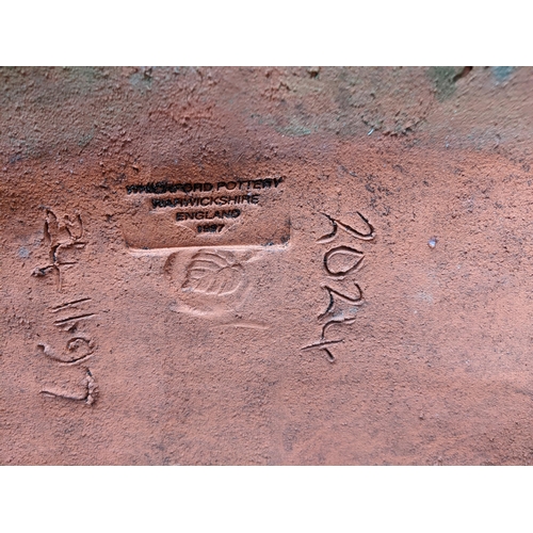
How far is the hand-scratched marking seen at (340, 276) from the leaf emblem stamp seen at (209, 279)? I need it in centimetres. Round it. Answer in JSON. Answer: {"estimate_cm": 4}
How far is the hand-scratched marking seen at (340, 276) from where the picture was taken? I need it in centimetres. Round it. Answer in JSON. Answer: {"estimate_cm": 17}
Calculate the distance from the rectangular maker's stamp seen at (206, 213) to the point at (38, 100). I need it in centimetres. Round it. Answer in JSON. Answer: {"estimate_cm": 5}
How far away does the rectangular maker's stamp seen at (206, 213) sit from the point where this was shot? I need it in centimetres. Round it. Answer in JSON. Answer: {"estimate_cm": 16}
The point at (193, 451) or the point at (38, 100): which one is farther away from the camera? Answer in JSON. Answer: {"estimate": "point at (193, 451)"}
